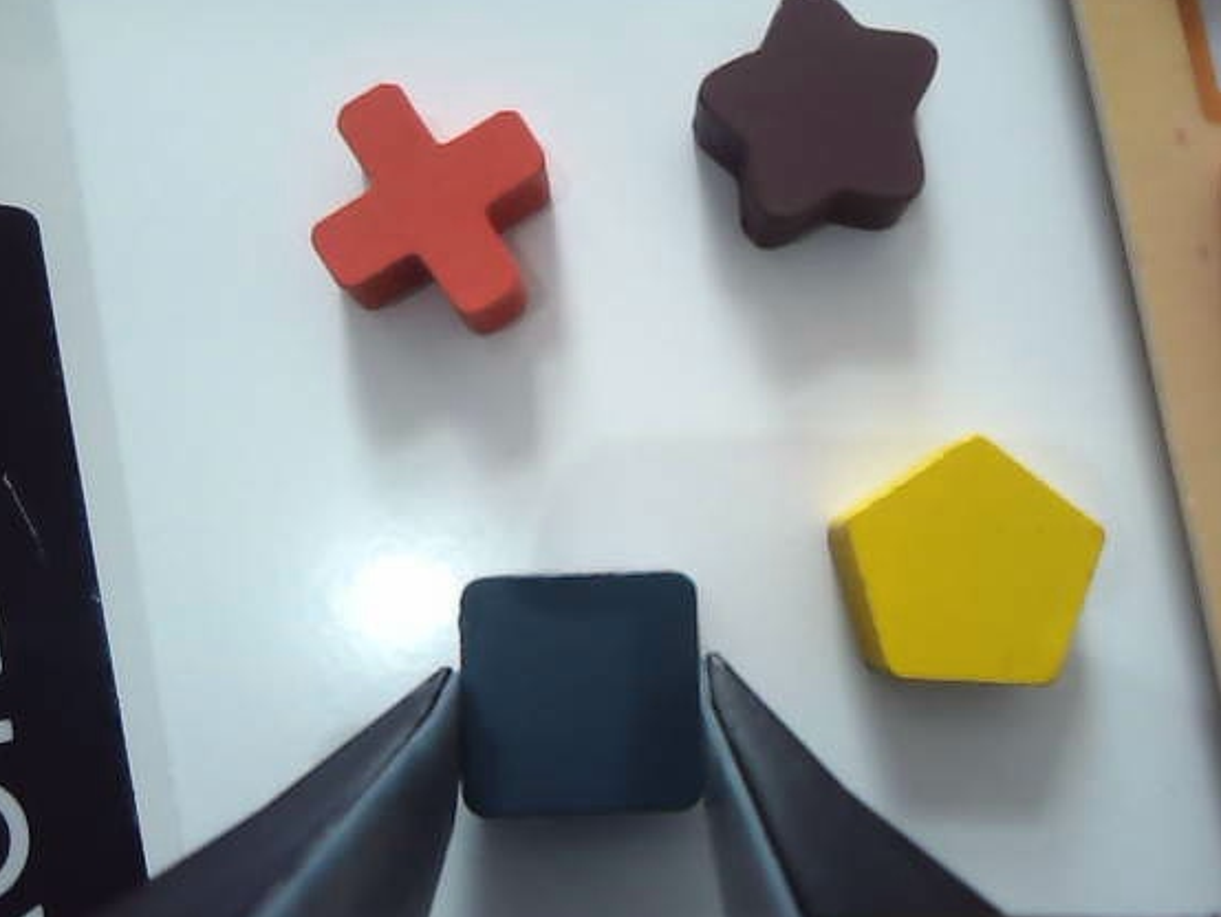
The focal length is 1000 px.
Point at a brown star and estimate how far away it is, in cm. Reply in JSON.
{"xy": [814, 117], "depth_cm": 13.9}
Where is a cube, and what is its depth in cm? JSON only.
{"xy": [580, 691], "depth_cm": 13.2}
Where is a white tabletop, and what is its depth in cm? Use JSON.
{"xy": [649, 450], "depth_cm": 14.9}
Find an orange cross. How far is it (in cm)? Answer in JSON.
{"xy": [433, 206], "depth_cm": 13.7}
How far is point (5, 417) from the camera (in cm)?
19.0
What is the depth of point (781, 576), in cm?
14.8
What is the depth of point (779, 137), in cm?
13.9
